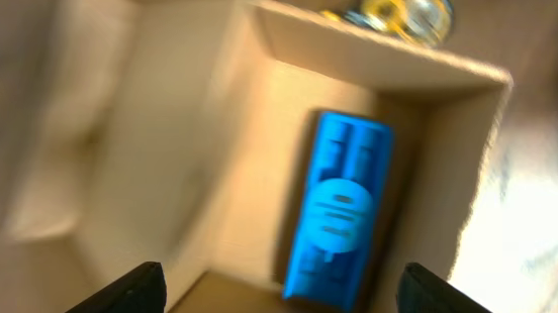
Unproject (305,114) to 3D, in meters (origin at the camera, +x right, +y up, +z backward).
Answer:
(0.021, 0.033, -0.264)

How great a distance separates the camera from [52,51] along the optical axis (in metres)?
0.279

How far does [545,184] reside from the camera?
0.829 ft

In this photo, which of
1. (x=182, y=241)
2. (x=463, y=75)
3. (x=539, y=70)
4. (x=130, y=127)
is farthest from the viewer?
(x=539, y=70)

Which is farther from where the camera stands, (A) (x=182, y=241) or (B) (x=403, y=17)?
(B) (x=403, y=17)

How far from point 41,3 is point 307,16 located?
0.252 meters

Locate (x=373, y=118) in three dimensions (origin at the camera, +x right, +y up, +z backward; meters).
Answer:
(0.074, 0.030, -0.259)

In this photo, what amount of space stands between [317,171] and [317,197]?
1.9 centimetres

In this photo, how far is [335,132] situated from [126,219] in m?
0.156

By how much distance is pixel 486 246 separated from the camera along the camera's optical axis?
0.257 m

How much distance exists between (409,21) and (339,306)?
8.80 inches

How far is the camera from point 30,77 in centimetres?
28.1

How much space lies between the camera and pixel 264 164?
26.6 cm

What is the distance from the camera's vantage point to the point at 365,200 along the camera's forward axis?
0.233 metres

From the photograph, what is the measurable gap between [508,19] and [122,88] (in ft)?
0.978

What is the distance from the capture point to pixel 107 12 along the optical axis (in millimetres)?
241

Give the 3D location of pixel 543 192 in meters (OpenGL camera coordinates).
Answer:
(0.206, -0.028, -0.253)

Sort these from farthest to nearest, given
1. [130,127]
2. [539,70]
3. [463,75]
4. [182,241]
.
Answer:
1. [539,70]
2. [130,127]
3. [182,241]
4. [463,75]

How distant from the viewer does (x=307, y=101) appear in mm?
264

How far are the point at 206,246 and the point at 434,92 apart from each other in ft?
0.625

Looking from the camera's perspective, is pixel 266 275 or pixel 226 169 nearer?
pixel 226 169

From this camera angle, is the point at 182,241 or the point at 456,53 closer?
the point at 182,241

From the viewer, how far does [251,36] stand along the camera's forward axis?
19.8cm
